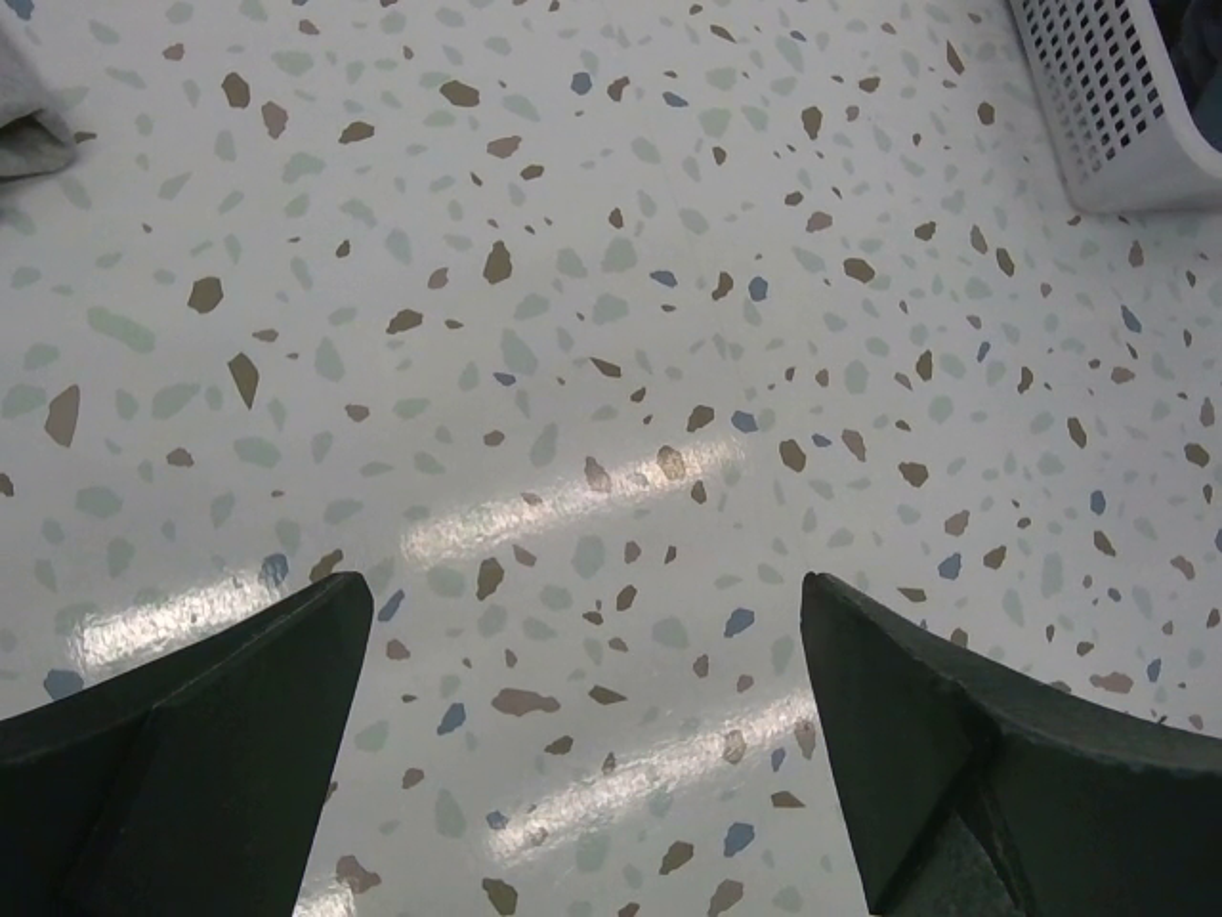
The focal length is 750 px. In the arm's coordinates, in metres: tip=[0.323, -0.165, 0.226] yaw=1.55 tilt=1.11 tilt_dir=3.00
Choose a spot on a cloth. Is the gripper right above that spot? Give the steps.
Cloth: at (35, 138)
Where the gripper would land: (492, 629)
Error right in the image ≈ -0.215 m
Error up in the image ≈ 0.214 m
Image right, in the arm's axes = (cos(yaw), sin(yaw)) = (cos(1.55), sin(1.55)) = (0.021, 1.000)
Image up, in the arm's axes = (-sin(yaw), cos(yaw)) = (-1.000, 0.021)
Move = error right × image right + error up × image up = -0.215 × (0.021, 1.000) + 0.214 × (-1.000, 0.021) = (-0.219, -0.211) m
New position = tip + move = (0.323, -0.165) + (-0.219, -0.211) = (0.104, -0.376) m
Distance to move = √((-0.219)² + (-0.211)²) = 0.304 m
Lined up (within 0.02 m)? 0.304 ≥ 0.02, so no
